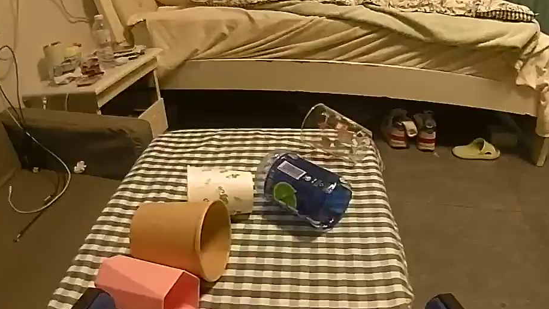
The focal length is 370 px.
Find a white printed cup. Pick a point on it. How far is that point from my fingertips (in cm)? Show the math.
Where the fingertips would meet: pixel (274, 287), depth ≈ 12.9 cm
White printed cup: pixel (221, 190), depth ≈ 44.3 cm
Ahead = object depth − fingertip depth = 44.3 − 12.9 = 31.4 cm
Right of the fingertips ≈ -6.1 cm
Down from the fingertips ≈ -3.1 cm
Straight-line distance = √(ahead² + right² + down²) = √(31.4² + (-6.1)² + (-3.1)²) = 32.1 cm
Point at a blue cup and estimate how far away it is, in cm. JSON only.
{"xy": [309, 194], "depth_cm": 42.6}
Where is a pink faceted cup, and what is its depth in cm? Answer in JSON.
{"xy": [146, 292], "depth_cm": 30.9}
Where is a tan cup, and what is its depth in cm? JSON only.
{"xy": [180, 239], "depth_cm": 35.0}
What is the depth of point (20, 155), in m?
0.995
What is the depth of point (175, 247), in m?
0.351
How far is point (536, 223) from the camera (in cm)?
113.8
